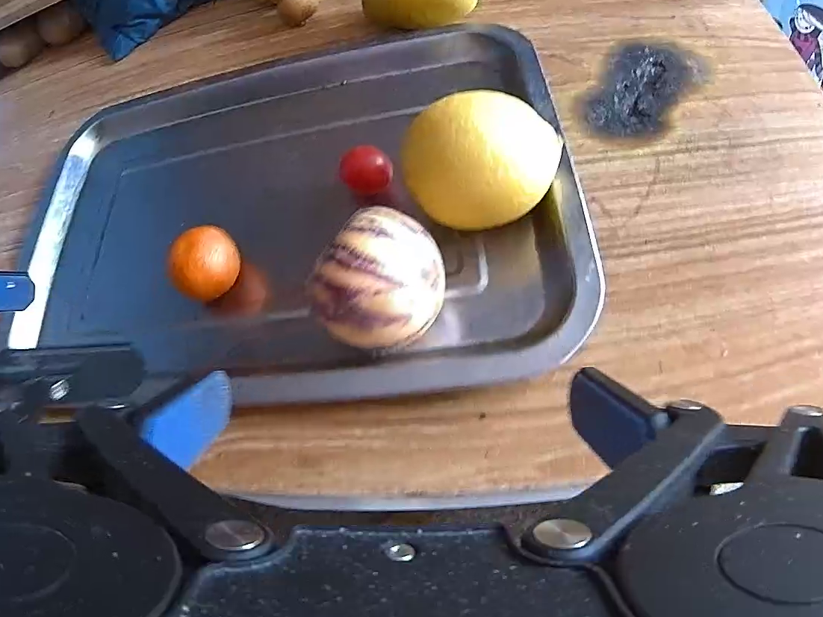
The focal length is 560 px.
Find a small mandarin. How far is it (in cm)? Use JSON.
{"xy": [205, 263], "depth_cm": 23.2}
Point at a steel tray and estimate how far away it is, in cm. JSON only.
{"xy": [214, 159], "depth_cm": 30.1}
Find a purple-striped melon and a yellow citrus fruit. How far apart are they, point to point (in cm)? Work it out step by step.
Purple-striped melon: at (376, 278), depth ≈ 18.5 cm
Yellow citrus fruit: at (481, 160), depth ≈ 20.2 cm
Offset across the image ≈ 5.6 cm
Depth offset = 20.2 − 18.5 = 1.7 cm
Straight-line distance = √(offset across the image² + depth offset²) = √(5.6² + 1.7²) = 5.9 cm
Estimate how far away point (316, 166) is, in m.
0.281
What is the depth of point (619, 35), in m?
0.288
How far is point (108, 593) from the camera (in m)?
0.042
